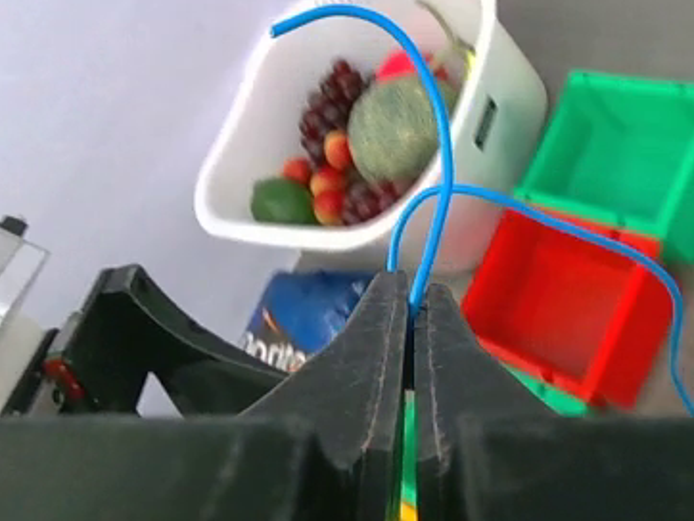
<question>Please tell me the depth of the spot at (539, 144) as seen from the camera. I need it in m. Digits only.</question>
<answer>0.695</answer>
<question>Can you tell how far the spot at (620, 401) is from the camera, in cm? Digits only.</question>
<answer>52.8</answer>
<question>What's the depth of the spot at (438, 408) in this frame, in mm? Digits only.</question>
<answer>80</answer>
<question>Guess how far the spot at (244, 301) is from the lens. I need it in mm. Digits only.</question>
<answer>964</answer>
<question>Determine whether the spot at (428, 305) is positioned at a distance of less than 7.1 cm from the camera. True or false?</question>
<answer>false</answer>
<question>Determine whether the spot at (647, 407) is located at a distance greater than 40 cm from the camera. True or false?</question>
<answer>true</answer>
